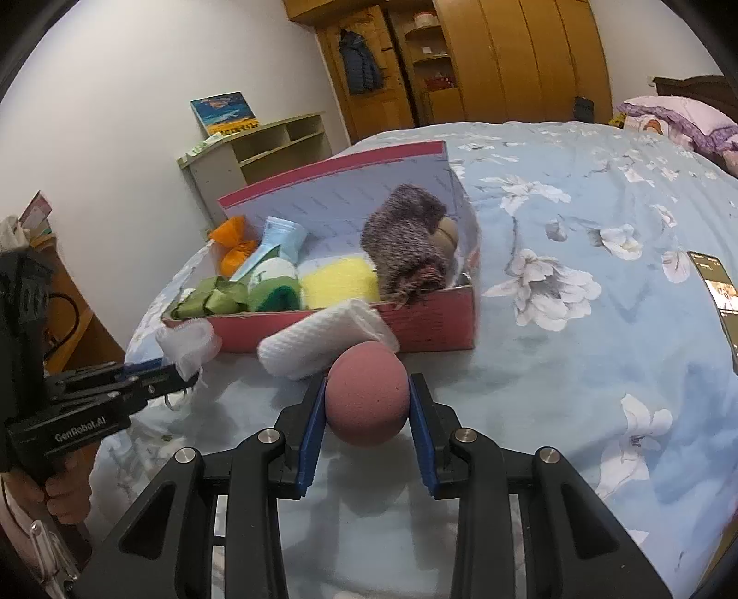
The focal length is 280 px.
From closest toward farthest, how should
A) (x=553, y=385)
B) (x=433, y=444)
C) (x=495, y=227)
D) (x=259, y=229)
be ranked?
1. (x=433, y=444)
2. (x=553, y=385)
3. (x=495, y=227)
4. (x=259, y=229)

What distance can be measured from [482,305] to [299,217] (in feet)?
0.74

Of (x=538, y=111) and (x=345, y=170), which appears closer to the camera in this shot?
(x=345, y=170)

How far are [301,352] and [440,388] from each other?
8.1 cm

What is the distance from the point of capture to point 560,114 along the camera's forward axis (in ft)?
5.70

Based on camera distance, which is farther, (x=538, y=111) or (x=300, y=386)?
(x=538, y=111)

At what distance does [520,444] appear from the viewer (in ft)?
0.36

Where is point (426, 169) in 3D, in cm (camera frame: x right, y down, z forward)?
(5.4, -13.2, 24.1)

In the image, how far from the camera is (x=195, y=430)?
176 millimetres

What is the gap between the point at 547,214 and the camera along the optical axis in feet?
0.77

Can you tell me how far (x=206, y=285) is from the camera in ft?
0.69

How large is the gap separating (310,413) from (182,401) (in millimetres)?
185

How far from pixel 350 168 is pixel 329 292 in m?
0.14

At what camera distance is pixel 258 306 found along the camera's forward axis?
20.2 centimetres

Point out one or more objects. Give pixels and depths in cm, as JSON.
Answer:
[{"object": "rolled white cloth", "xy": [318, 343], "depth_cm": 14.8}, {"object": "pink foam ball", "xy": [367, 399], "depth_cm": 10.2}, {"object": "flowered bedspread", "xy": [600, 360], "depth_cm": 12.1}]

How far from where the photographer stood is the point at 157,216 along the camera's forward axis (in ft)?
3.66

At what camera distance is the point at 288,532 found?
0.371 ft

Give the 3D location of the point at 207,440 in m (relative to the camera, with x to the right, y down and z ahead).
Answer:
(-0.118, 0.095, 0.167)
